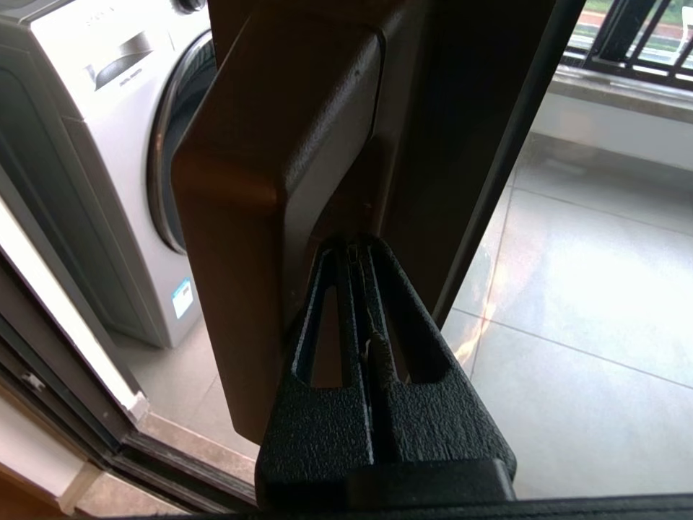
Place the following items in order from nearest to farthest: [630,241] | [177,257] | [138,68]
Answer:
1. [138,68]
2. [177,257]
3. [630,241]

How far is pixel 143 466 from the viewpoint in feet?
3.280

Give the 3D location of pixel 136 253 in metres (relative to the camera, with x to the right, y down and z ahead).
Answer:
(-0.415, -0.013, 0.891)

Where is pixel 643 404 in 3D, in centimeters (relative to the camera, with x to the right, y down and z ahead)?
(74.0, 36.2, 121.1)

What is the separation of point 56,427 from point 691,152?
2009mm

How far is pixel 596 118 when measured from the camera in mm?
1721

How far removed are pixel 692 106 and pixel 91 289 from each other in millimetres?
1885

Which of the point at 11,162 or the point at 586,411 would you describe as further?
the point at 586,411

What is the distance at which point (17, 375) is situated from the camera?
0.622 meters

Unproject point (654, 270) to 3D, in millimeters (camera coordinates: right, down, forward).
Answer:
(927, 31, 1468)

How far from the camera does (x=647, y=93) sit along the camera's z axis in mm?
1611

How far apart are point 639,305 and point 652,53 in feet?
2.924

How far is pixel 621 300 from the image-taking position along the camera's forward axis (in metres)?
1.399

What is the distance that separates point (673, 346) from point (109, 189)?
144.5 cm

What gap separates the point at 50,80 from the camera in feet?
1.982

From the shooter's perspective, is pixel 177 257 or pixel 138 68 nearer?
pixel 138 68

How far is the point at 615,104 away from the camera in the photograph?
164.5cm

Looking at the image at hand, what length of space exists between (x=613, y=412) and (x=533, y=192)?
2.475 ft

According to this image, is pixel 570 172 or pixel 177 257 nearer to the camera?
pixel 177 257

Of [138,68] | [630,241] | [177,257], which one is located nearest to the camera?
[138,68]

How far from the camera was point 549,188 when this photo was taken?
165.0 centimetres

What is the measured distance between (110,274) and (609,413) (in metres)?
1.240

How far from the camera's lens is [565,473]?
1095 millimetres
